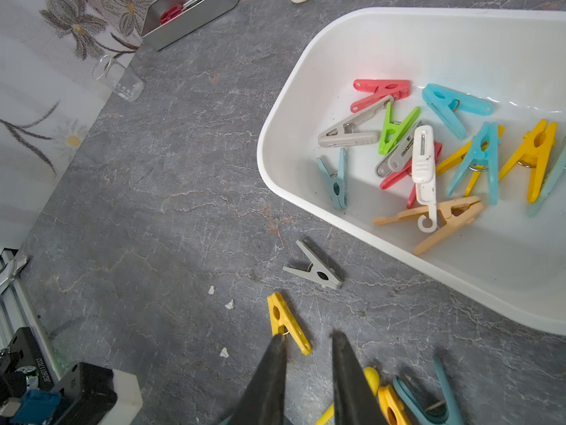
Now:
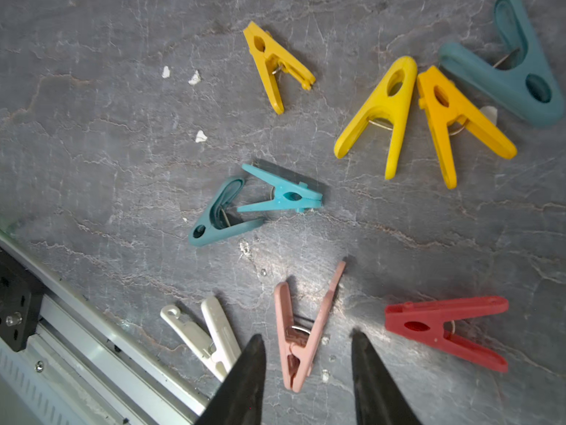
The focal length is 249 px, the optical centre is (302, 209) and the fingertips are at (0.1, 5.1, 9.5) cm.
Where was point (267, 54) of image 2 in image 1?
[280, 323]
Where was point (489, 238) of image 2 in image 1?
out of view
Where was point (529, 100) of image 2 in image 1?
out of view
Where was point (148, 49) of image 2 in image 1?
[203, 267]
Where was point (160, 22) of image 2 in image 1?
[216, 252]
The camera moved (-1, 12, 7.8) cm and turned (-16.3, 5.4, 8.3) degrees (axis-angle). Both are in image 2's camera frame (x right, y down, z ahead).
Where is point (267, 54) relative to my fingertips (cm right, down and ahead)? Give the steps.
In image 1: (280, 323)
Lens distortion: small, but non-square pixels can throw off triangulation
Estimated depth ≈ 15.2 cm
Right of the camera ≈ -2.2 cm
Down from the camera ≈ -8.8 cm
From the fingertips = (right, down, depth) − fingertips = (-2.2, -8.8, 15.2) − (0.1, 5.1, 9.5) = (-2.3, -13.9, 5.7) cm
Between the fingers? no
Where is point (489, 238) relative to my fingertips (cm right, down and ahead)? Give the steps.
In image 1: out of view, so can't triangulate
Estimated depth ≈ 12.5 cm
Right of the camera = (x − centre x) × depth ÷ focal length = (489 − 302) × 12.5 ÷ 249 = 9.4 cm
Down from the camera = (y − centre y) × depth ÷ focal length = (238 − 209) × 12.5 ÷ 249 = 1.5 cm
From the fingertips = (right, down, depth) − fingertips = (9.4, 1.5, 12.5) − (0.1, 5.1, 9.5) = (9.3, -3.6, 3.0) cm
Between the fingers? no
